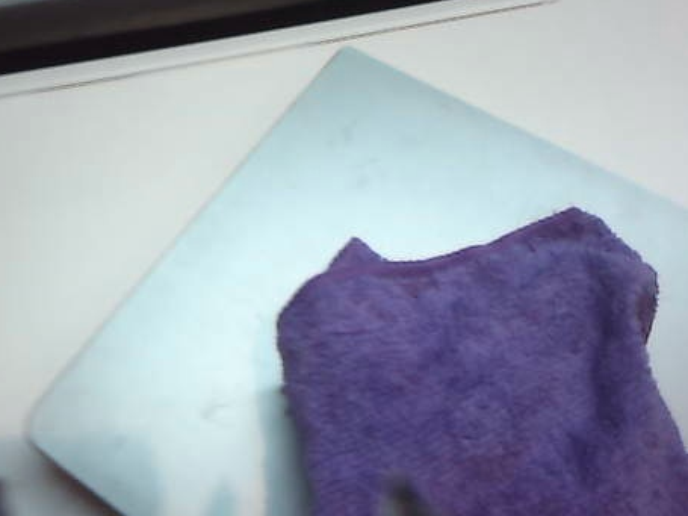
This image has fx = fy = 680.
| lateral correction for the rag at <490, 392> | right |
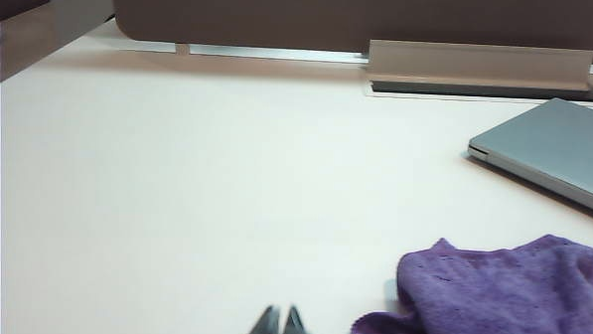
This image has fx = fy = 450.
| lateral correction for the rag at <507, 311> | right |
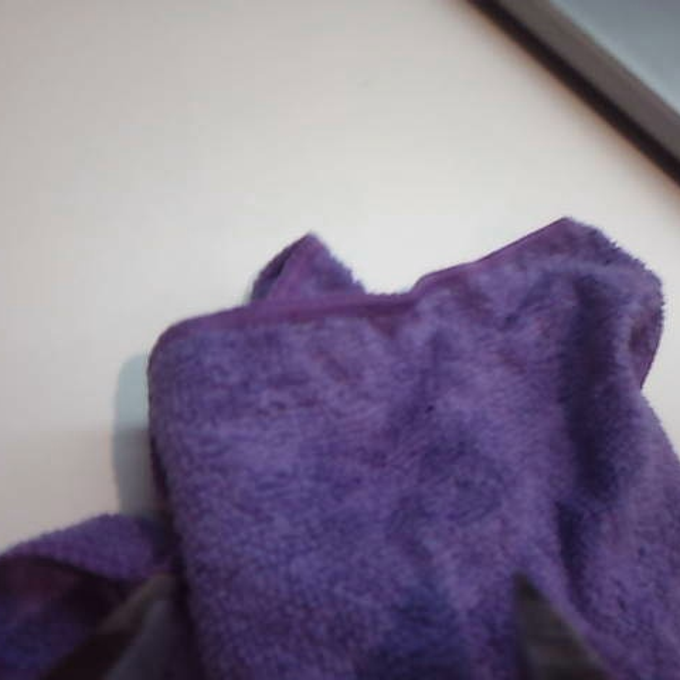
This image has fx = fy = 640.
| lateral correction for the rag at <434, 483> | right |
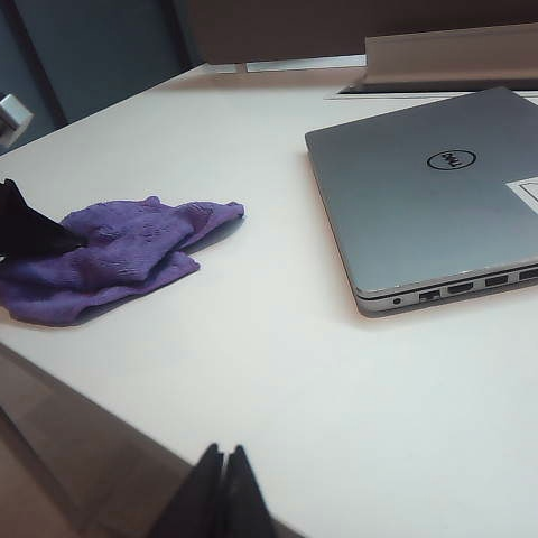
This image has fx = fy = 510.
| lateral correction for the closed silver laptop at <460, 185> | right |
